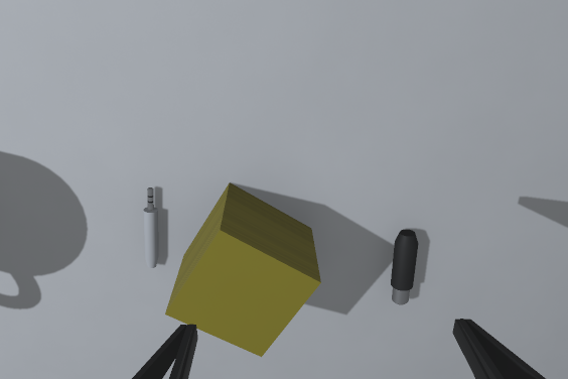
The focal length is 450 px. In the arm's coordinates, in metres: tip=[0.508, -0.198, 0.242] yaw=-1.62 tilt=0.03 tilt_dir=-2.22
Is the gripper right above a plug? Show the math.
Plug: at (404, 265)
Spot straight below the gripper: (294, 134)
Error right in the picture ~ 0.069 m
Error up in the picture ~ -0.082 m
Picture right, in the arm's axes = (cos(yaw), sin(yaw)) = (cos(-1.62), sin(-1.62)) = (-0.049, -0.999)
Picture up, in the arm's axes = (-sin(yaw), cos(yaw)) = (0.999, -0.049)
Move = error right * picture right + error up * picture up = 0.069 * (-0.049, -0.999) + (-0.082) * (0.999, -0.049) = (-0.085, -0.065) m
Goal = tip + move = (0.508, -0.198) + (-0.085, -0.065) = (0.423, -0.263) m
Length of the move = sqrt((-0.085)**2 + (-0.065)**2) = 0.107 m
Lined up (within 0.02 m)? 0.107 >= 0.02, so no
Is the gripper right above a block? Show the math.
Block: at (246, 272)
Spot straight below the gripper: (294, 134)
Error right in the picture ~ -0.026 m
Error up in the picture ~ -0.053 m
Picture right, in the arm's axes = (cos(yaw), sin(yaw)) = (cos(-1.62), sin(-1.62)) = (-0.049, -0.999)
Picture up, in the arm's axes = (-sin(yaw), cos(yaw)) = (0.999, -0.049)
Move = error right * picture right + error up * picture up = -0.026 * (-0.049, -0.999) + (-0.053) * (0.999, -0.049) = (-0.052, 0.029) m
Goal = tip + move = (0.508, -0.198) + (-0.052, 0.029) = (0.456, -0.169) m
Length of the move = sqrt((-0.052)**2 + 0.029**2) = 0.060 m
Lined up (within 0.02 m)? 0.060 >= 0.02, so no
